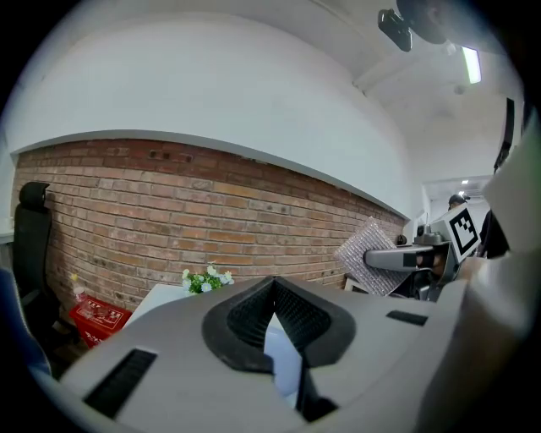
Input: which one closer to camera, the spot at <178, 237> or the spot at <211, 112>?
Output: the spot at <211, 112>
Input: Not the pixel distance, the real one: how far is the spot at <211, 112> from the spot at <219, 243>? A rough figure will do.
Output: approx. 59 cm
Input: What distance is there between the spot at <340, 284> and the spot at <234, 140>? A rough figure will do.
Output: approx. 125 cm
